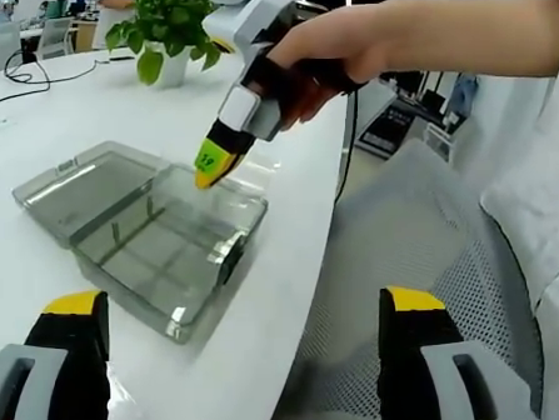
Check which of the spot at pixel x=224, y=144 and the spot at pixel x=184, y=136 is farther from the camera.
The spot at pixel x=184, y=136.
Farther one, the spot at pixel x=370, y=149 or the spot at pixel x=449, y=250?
The spot at pixel x=370, y=149.
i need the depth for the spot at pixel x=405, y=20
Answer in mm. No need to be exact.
142mm.
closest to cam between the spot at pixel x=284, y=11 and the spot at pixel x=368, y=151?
The spot at pixel x=284, y=11.
